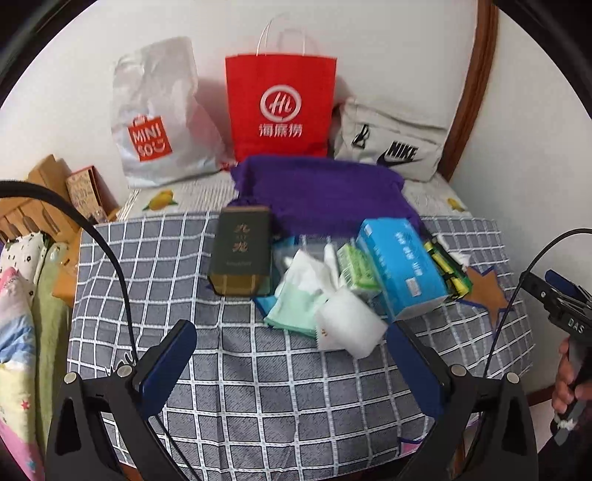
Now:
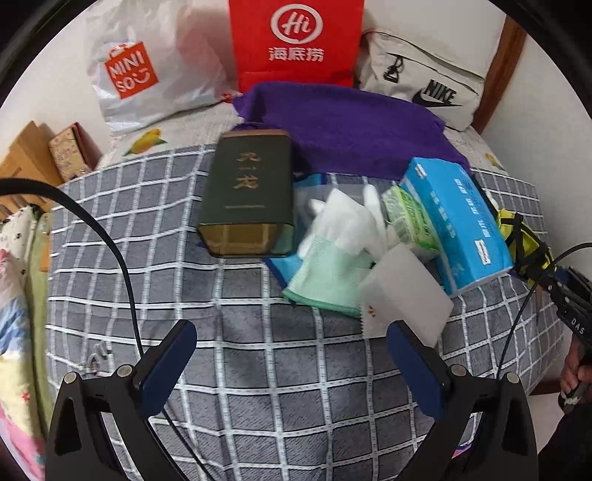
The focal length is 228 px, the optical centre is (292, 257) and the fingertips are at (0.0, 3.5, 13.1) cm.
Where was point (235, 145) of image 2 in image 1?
[233, 219]
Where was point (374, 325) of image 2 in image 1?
[326, 342]
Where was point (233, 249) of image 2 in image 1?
[231, 291]
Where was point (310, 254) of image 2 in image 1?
[282, 294]
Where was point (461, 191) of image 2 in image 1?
[400, 242]
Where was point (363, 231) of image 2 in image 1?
[318, 278]
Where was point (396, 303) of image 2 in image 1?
[340, 328]
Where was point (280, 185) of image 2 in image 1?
[262, 249]
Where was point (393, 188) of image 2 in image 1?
[345, 246]
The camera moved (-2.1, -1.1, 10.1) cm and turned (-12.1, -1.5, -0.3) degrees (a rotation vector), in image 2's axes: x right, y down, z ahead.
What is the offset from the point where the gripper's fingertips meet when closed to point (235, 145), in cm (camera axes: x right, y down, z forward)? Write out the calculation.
Match in image 1: (233, 219)
Lens distortion: too large to triangulate
Estimated depth ≈ 19.6 cm
Right of the camera ≈ -5.4 cm
Down from the camera ≈ -10.7 cm
Offset = (right, down, depth) − fingertips = (-5.4, -10.7, 19.6) − (0.0, 3.5, 13.1) = (-5.4, -14.2, 6.5) cm
Between the fingers? no
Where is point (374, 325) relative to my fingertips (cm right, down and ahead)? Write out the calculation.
Match in image 1: (326, 342)
Lens distortion: too large to triangulate
Estimated depth ≈ 17.8 cm
Right of the camera ≈ 6.9 cm
Down from the camera ≈ 5.7 cm
Offset = (right, down, depth) − fingertips = (6.9, 5.7, 17.8) − (0.0, 3.5, 13.1) = (6.9, 2.2, 4.7) cm
Between the fingers? no
